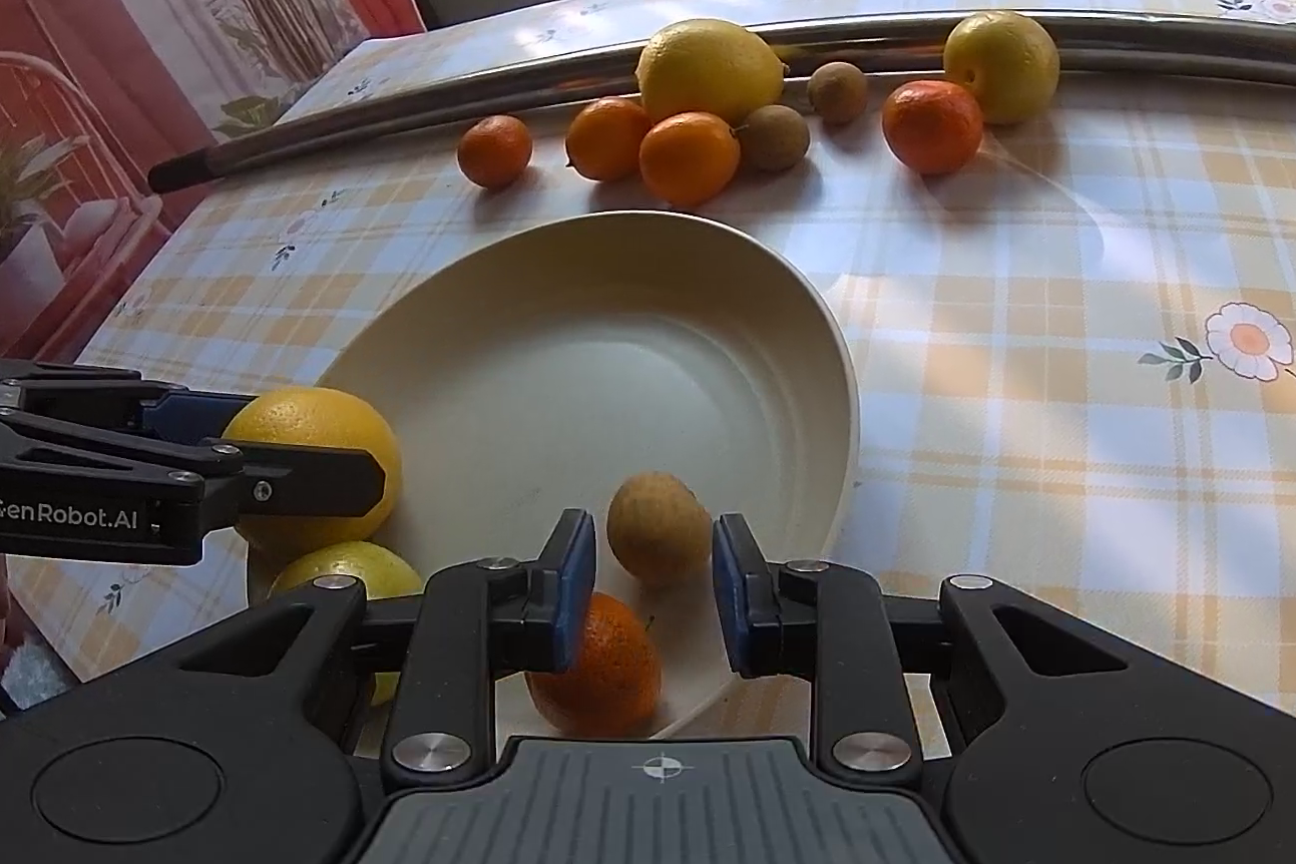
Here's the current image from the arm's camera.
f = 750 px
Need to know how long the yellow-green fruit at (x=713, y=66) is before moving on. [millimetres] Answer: ~62 mm
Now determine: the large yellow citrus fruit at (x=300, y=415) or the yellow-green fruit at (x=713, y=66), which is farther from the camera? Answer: the yellow-green fruit
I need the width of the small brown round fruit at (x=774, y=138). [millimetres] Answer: ~28 mm
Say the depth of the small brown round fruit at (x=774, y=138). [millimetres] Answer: ~287 mm
